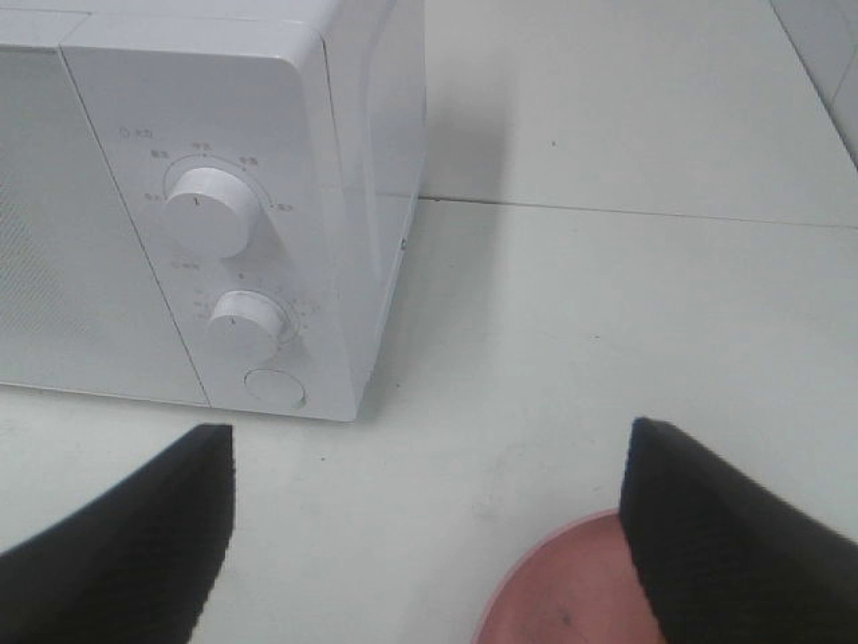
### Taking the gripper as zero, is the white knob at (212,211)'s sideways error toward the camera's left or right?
left

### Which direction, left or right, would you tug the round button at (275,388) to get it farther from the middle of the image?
left

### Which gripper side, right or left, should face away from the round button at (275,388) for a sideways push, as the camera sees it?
right

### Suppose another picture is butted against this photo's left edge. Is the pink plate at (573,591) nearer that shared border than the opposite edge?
no

